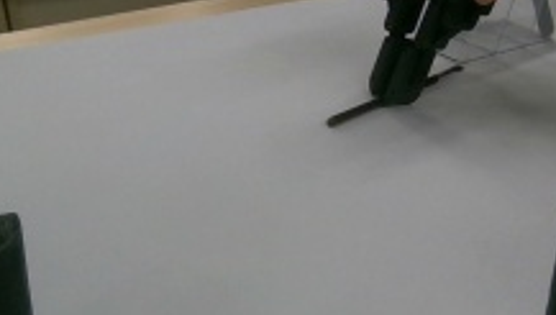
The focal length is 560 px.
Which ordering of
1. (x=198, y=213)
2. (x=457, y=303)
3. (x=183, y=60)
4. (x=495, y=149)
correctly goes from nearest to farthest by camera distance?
(x=457, y=303), (x=198, y=213), (x=495, y=149), (x=183, y=60)

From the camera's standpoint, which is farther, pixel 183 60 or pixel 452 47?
pixel 452 47

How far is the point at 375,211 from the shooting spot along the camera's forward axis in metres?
0.28

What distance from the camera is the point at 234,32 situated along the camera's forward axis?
0.47m

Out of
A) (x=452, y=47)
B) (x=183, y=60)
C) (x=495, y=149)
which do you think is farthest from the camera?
(x=452, y=47)

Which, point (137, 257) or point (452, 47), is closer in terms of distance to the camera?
point (137, 257)

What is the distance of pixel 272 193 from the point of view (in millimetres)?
286

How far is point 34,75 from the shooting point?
377 mm

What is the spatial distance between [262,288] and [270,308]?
1.1 cm

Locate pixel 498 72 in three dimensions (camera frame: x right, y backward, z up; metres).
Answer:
(0.167, -0.443, 0.063)

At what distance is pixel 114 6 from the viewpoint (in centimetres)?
157.9

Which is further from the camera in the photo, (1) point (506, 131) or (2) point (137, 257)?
(1) point (506, 131)

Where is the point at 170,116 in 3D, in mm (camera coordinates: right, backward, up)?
(-67, -344, 25)

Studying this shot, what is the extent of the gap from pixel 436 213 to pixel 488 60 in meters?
0.23

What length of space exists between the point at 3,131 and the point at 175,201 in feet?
0.40

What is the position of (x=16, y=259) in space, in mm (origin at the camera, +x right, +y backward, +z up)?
(-41, -84, -16)

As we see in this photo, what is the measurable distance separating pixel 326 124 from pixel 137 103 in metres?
0.12

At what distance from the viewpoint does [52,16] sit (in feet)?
4.86

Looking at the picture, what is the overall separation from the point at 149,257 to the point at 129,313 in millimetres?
33

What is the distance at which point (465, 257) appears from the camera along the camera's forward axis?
258mm

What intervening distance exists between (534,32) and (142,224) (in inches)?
15.18

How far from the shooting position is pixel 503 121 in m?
0.38

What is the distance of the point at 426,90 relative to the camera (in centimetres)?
40.7
